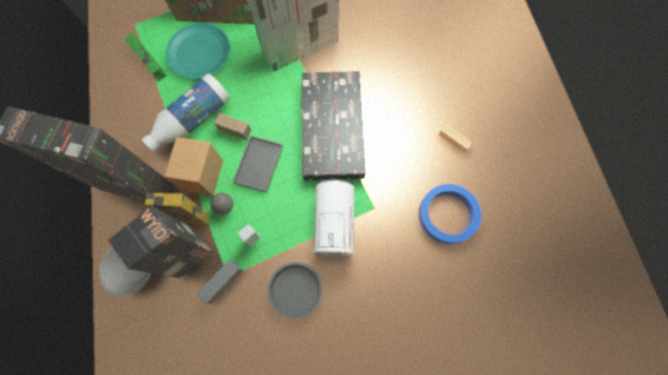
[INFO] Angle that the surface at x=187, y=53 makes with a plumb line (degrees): 90 deg
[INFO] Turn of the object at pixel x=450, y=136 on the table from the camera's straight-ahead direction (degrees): 51 deg
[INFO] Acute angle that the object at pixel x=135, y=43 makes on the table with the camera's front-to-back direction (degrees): 40 deg
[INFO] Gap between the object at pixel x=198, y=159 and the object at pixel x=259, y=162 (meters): 0.030m
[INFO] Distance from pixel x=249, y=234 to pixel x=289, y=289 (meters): 0.117m
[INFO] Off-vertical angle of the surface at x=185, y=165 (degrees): 90 deg
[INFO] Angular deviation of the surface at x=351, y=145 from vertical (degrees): 90 deg
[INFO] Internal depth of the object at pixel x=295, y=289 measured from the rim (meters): 0.014m
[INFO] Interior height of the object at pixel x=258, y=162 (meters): 0.008m
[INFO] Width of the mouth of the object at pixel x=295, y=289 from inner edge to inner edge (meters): 0.080m
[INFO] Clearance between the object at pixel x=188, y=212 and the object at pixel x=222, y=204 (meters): 0.011m
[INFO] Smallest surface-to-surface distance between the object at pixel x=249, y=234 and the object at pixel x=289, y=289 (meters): 0.063m
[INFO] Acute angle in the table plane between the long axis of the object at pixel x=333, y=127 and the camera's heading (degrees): 2 deg
